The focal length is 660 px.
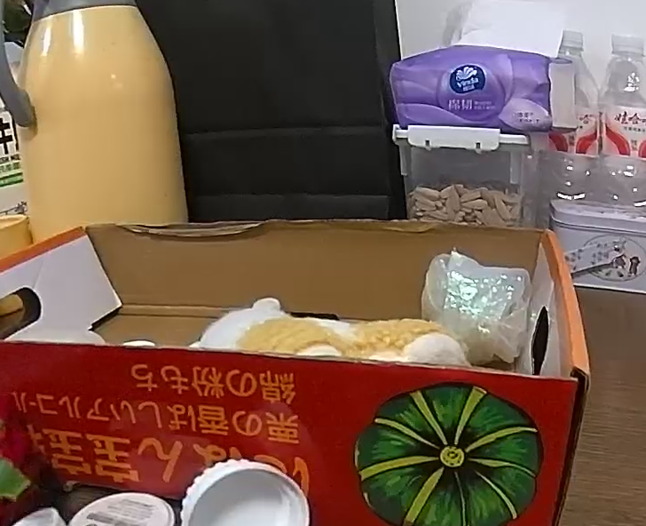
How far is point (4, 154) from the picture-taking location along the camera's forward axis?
24.41 inches

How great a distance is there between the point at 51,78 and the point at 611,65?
1.665 ft

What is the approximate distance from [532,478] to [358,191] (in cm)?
42.5

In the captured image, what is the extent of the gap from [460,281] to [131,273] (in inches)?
9.75

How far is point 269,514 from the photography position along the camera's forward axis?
0.650 ft

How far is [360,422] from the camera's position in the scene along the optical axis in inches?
7.87

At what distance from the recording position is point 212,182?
638mm

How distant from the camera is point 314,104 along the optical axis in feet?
1.93

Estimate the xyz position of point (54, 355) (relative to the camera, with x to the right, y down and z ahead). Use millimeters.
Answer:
(-98, 31, 226)

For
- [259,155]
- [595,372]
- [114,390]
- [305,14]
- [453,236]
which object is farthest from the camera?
[259,155]

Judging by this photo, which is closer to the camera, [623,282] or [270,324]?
[270,324]

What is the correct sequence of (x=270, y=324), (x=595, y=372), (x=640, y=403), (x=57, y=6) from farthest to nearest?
(x=57, y=6) → (x=595, y=372) → (x=640, y=403) → (x=270, y=324)

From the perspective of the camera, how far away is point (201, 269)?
46.0 cm

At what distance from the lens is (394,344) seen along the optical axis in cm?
26.3

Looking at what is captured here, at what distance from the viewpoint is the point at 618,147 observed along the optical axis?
577 mm

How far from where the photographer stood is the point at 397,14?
0.65 meters

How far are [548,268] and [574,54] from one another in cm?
33.8

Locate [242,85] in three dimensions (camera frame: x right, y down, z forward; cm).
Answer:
(-7.1, -17.0, 60.9)

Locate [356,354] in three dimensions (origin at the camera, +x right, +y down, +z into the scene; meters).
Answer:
(0.013, 0.035, 0.253)

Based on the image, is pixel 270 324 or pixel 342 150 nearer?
pixel 270 324

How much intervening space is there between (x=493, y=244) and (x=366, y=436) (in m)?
0.23

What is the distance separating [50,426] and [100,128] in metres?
0.32

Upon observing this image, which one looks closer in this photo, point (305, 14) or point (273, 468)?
point (273, 468)
